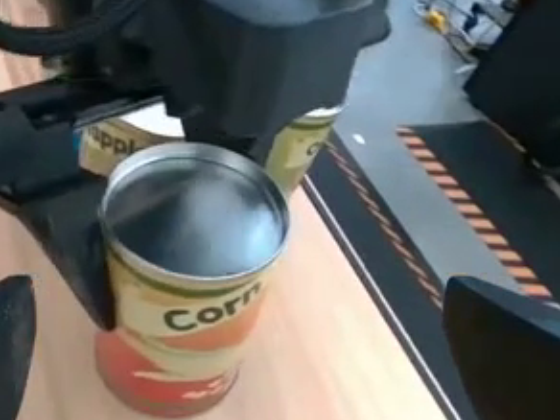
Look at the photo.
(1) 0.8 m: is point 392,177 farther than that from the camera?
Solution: Yes.
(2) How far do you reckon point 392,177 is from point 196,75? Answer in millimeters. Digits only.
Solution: 1884
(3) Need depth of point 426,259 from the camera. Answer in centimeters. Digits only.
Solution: 182.2
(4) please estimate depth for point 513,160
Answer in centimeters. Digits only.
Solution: 236.0
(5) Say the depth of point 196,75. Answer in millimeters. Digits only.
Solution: 185
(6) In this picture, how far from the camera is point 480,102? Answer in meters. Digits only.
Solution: 2.457
